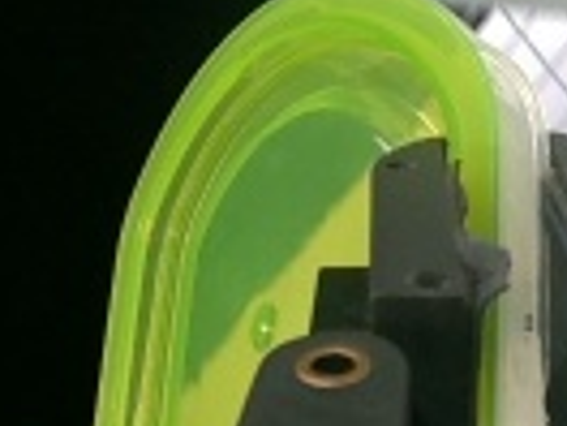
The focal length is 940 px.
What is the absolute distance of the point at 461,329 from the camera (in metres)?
0.078

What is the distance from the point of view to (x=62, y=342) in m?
1.127

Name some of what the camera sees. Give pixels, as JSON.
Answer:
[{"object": "green bowl", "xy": [238, 273]}]

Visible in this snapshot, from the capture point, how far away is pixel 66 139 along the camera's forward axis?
43.30 inches

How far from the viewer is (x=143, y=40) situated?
1098mm

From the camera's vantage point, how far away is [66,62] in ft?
3.531

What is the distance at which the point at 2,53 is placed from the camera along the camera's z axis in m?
1.051

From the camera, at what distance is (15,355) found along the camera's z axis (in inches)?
44.07

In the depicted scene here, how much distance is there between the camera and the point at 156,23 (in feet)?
3.601
